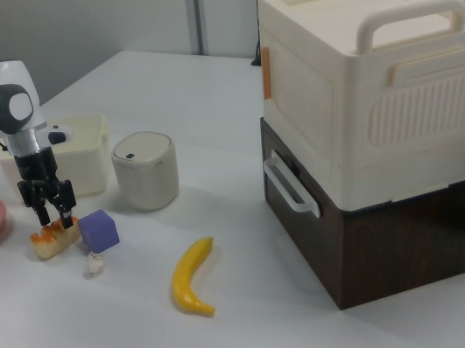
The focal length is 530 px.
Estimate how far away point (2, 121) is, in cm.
92.1
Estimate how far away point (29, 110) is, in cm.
98.1
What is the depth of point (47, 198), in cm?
108.1
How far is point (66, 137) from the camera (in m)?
1.048
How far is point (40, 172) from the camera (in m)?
1.055
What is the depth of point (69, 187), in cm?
106.8
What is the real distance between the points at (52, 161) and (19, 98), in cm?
16.7
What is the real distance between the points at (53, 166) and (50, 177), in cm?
2.4
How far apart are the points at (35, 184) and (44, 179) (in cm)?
3.7
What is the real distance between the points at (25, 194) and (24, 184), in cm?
2.1
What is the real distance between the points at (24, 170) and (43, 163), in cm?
4.1
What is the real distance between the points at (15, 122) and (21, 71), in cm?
12.3
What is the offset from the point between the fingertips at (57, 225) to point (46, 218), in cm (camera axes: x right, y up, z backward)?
-2.8, 1.3, -2.1
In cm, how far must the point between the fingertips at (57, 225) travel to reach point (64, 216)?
5.1
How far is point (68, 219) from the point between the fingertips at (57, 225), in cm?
5.2
